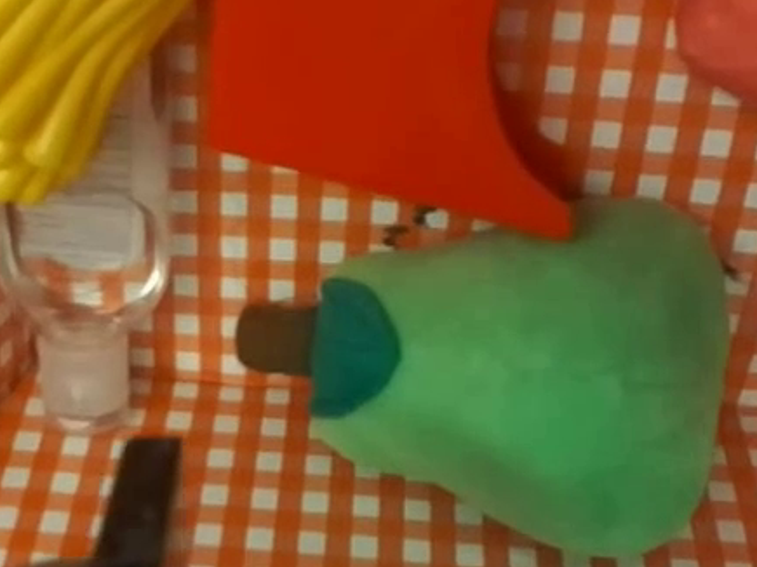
required jaw opening for the green plushy seen at (517, 352) ... 3.1 inches.
depth to the green plushy seen at (517, 352) ... 8.9 inches.
